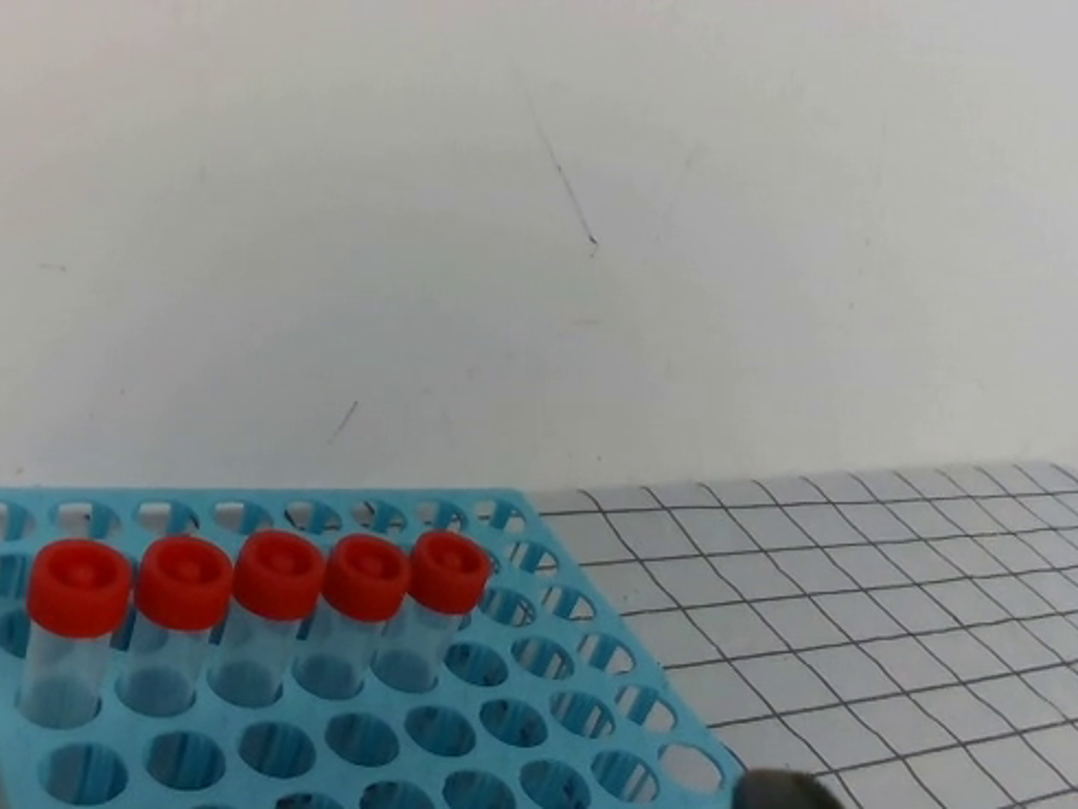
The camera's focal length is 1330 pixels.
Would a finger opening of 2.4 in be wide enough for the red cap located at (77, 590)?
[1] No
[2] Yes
[2] Yes
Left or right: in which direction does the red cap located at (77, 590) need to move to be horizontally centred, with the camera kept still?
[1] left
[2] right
[2] right
